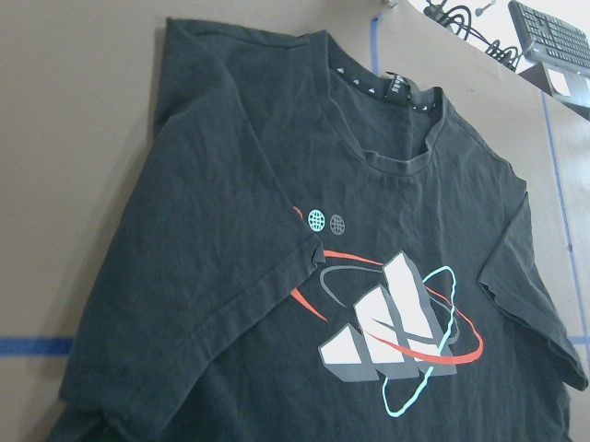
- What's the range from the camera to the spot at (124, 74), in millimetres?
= 288
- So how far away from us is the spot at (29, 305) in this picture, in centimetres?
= 22.6
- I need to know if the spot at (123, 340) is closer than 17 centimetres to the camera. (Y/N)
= N
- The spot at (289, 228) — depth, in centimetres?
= 33.4
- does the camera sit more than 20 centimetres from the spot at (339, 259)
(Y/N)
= Y
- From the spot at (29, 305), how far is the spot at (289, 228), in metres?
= 0.177
